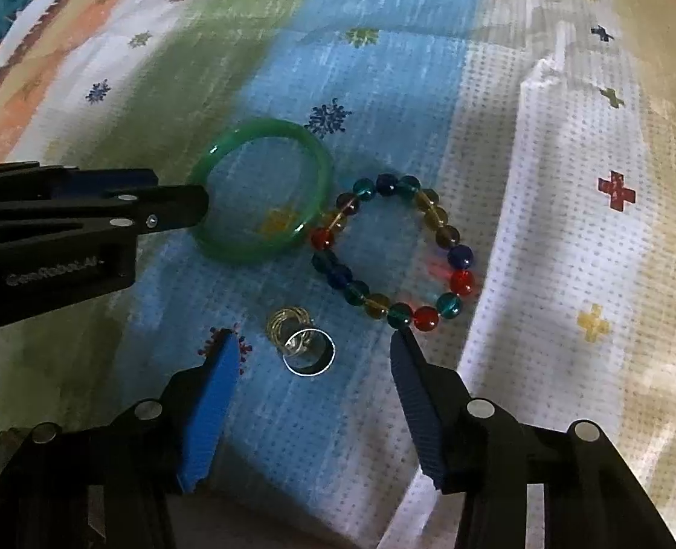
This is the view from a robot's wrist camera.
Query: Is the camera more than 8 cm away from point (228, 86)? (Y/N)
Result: Y
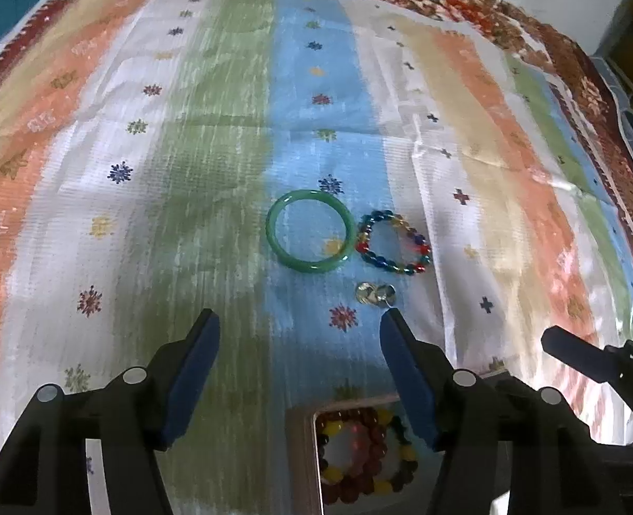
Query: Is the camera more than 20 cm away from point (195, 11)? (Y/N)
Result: Y
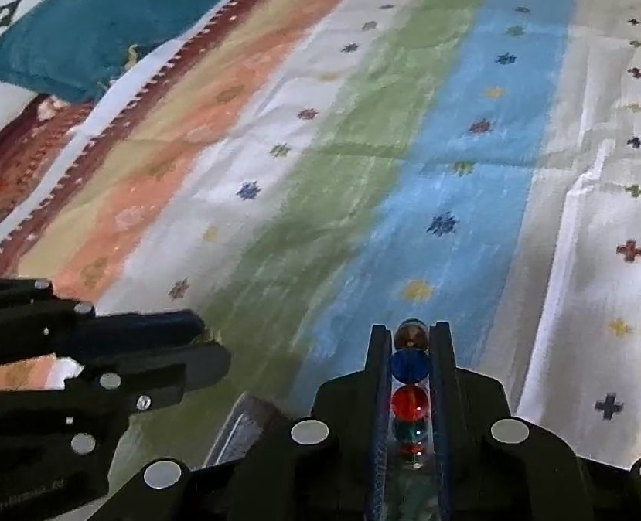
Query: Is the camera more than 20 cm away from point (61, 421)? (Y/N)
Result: N
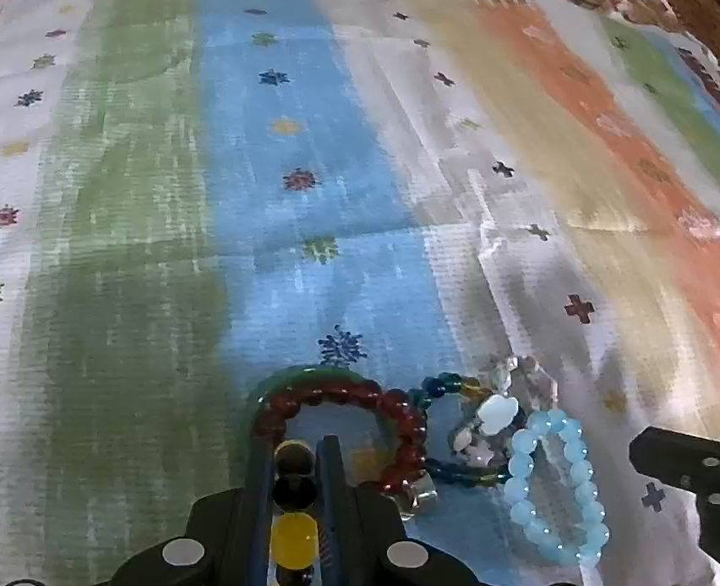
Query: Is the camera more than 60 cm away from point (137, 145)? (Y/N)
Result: N
